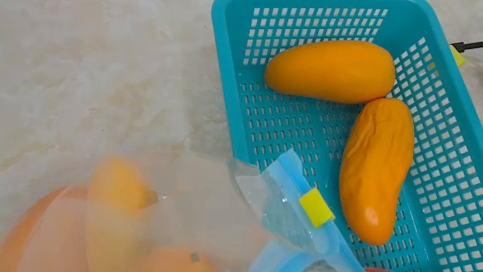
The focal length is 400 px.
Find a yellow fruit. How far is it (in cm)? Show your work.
Position in the image: (337, 71)
Endpoints: (265, 72), (394, 72)
Size in pixels = 394 - 265 = 129 px
Physical size ≈ 14.8 cm
Depth = focal length * physical size / size in pixels = 400 * 14.8 / 129 = 45.9 cm
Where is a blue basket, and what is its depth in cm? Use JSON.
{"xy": [459, 233], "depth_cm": 41.7}
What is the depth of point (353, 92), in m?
0.44
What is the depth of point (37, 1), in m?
0.44
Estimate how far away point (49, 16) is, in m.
0.44
